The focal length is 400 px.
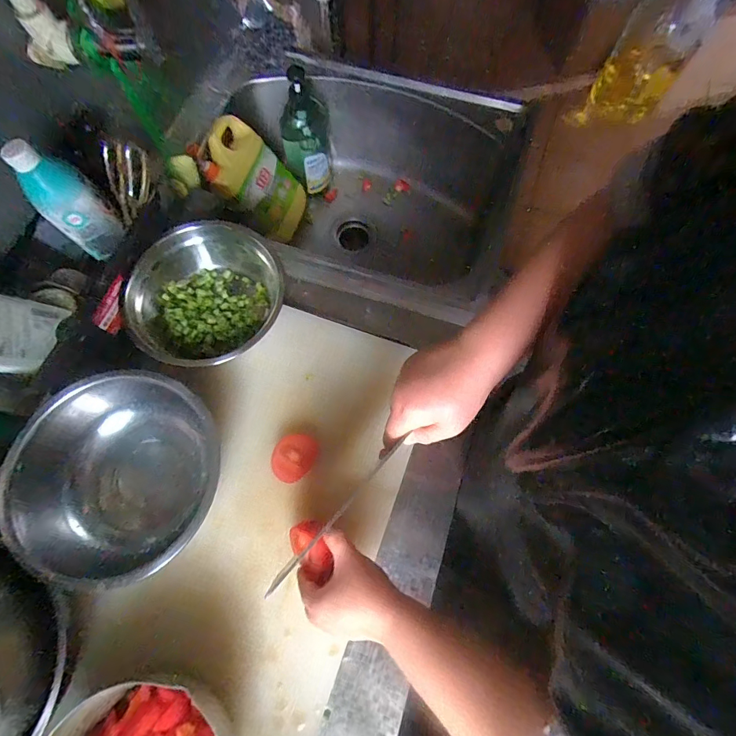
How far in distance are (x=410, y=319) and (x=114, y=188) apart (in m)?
0.44

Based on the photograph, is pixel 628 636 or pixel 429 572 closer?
pixel 628 636

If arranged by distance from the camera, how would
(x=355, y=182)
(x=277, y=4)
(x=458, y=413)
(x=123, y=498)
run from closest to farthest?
(x=458, y=413)
(x=123, y=498)
(x=277, y=4)
(x=355, y=182)

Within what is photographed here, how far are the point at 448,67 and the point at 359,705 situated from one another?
4.452 feet

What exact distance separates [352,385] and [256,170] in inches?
21.24

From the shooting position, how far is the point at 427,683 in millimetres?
317

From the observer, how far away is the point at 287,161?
855 millimetres

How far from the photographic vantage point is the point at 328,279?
62.0cm

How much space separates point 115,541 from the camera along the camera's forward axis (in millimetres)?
461

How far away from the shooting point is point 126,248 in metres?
0.55

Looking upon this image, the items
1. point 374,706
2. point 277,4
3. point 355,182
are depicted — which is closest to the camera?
point 374,706

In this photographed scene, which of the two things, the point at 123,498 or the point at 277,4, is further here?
the point at 277,4

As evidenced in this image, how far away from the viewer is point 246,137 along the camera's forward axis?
800mm

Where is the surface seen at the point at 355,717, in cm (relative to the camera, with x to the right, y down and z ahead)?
(-1.4, 38.3, 43.9)

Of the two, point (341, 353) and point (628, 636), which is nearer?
point (628, 636)

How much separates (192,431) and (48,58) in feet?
1.57

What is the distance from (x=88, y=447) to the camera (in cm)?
49.2

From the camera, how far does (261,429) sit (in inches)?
19.99

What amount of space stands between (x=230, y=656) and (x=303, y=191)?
845 millimetres

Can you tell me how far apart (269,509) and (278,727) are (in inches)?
8.58

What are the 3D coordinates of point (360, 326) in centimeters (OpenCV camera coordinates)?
(-1.2, -6.2, 59.8)

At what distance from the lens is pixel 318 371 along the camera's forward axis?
54.7cm

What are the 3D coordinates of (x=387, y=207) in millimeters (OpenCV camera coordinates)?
(47, -386, 964)
